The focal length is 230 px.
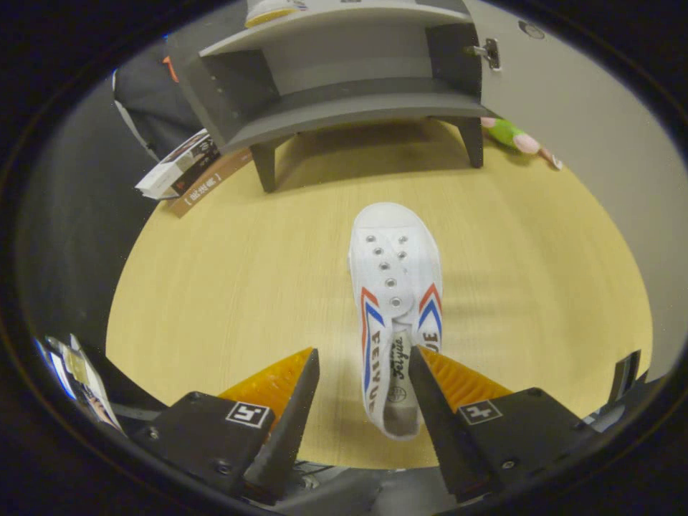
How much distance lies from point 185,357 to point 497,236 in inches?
16.44

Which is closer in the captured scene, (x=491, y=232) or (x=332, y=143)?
(x=491, y=232)

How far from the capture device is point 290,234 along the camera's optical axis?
0.960 feet

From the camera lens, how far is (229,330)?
0.22 meters

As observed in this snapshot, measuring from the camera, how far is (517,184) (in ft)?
0.92

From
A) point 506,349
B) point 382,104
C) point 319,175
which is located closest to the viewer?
point 506,349

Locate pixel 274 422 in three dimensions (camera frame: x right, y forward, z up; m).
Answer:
(-0.029, 0.066, -0.075)

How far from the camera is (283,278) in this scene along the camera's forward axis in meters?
0.25

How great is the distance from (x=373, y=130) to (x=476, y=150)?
26.6 centimetres

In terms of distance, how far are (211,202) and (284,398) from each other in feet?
1.48

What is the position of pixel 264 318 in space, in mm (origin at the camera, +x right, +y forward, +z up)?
(-85, 225, -72)

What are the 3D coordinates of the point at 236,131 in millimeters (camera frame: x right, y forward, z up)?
(-166, 270, 220)

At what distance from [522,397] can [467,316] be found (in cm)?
13.5

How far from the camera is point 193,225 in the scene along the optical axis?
1.219ft

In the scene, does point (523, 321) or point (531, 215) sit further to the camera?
point (531, 215)

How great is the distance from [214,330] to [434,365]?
0.23 metres

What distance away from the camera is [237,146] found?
255mm

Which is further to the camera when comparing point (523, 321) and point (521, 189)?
point (521, 189)

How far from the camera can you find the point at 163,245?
36.4cm

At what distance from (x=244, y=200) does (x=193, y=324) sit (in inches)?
10.01

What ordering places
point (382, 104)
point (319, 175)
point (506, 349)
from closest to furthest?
point (506, 349)
point (382, 104)
point (319, 175)

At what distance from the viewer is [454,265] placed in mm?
220

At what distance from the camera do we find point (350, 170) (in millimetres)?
364
